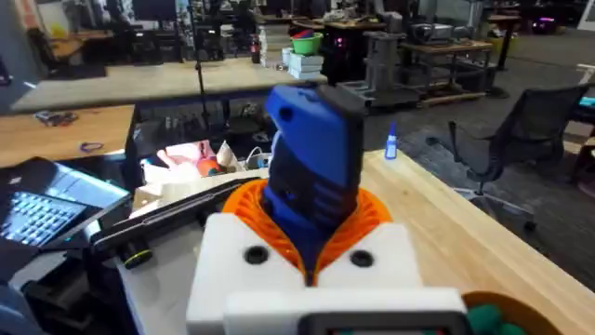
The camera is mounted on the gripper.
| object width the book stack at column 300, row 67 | 132 mm. |
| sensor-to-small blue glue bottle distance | 993 mm. |
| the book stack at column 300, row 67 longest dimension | 197 mm. |
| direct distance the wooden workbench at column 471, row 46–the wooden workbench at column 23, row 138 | 4139 mm. |
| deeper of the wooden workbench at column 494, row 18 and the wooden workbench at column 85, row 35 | The wooden workbench at column 494, row 18. |
